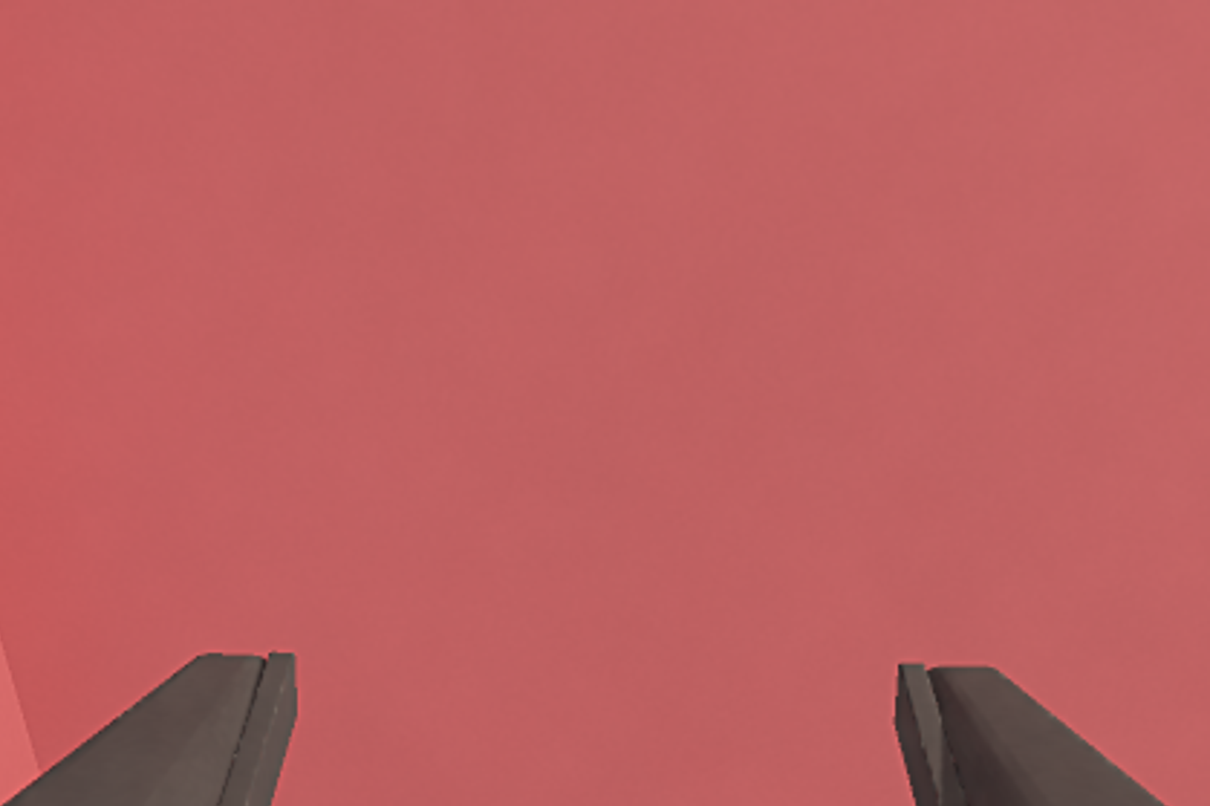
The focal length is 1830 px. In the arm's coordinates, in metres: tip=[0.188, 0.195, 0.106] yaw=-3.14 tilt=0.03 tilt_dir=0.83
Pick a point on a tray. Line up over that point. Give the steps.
Tray: pixel (593, 197)
Where the gripper would land: (610, 398)
Error right in the picture ≈ -0.002 m
Error up in the picture ≈ 0.018 m
Picture right, in the arm's axes = (cos(yaw), sin(yaw)) = (cos(-3.14), sin(-3.14)) = (-1.000, -0.002)
Picture up, in the arm's axes = (-sin(yaw), cos(yaw)) = (0.002, -1.000)
Move = error right * picture right + error up * picture up = -0.002 * (-1.000, -0.002) + 0.018 * (0.002, -1.000) = (0.002, -0.018) m
Target = tip + move = (0.188, 0.195) + (0.002, -0.018) = (0.190, 0.177) m
Length of the move = sqrt(0.002^2 + (-0.018)^2) = 0.018 m
Lined up before the move (within 0.02 m)? 0.018 < 0.02, so yes
